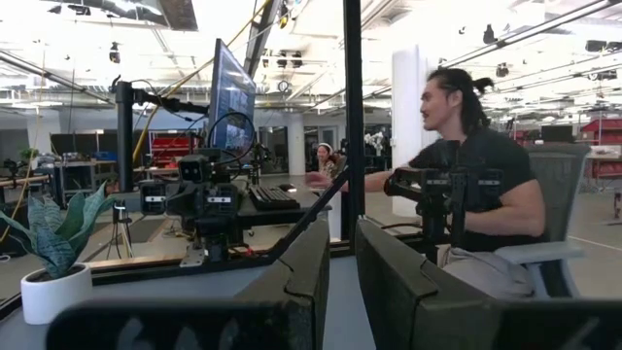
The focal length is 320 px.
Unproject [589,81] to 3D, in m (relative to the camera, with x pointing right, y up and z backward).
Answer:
(4.325, 1.523, -4.891)

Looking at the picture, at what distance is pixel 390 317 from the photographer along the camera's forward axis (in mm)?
72

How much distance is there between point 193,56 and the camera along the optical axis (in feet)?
16.557

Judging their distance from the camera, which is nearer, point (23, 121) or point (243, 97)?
point (243, 97)

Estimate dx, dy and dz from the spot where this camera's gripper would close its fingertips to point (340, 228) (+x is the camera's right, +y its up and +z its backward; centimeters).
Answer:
(7.1, -13.5, -85.2)

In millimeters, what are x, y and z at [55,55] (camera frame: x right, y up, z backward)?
(-3805, 1804, -4595)

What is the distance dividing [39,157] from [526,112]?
7653mm

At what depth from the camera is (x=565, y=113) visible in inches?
199.52

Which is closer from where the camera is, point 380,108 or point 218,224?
point 218,224

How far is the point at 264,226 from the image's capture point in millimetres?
1201

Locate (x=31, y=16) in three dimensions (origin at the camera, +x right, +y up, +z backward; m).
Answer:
(-3.484, 2.001, -3.859)

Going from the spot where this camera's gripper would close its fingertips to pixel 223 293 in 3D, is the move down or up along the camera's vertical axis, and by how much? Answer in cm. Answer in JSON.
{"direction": "down", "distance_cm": 21.7}

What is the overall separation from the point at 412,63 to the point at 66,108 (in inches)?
202.02

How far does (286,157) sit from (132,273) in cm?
437.7

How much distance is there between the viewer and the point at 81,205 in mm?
581

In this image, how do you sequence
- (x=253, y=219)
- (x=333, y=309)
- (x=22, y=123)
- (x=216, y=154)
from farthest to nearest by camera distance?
(x=22, y=123)
(x=253, y=219)
(x=216, y=154)
(x=333, y=309)

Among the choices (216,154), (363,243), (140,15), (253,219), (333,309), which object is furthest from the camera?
(140,15)

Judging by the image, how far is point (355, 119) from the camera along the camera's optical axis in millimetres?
819

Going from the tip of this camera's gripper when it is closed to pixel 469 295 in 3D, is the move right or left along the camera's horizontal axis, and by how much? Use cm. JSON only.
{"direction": "right", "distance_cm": 1.9}

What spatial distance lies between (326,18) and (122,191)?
4260 mm

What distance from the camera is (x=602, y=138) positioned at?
4.735 metres

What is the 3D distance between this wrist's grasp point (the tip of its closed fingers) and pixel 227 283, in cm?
64.9

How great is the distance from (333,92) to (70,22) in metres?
3.921

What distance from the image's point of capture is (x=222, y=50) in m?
1.071

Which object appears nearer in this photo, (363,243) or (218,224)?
(363,243)

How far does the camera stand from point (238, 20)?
4389 millimetres

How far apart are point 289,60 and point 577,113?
187.42 inches
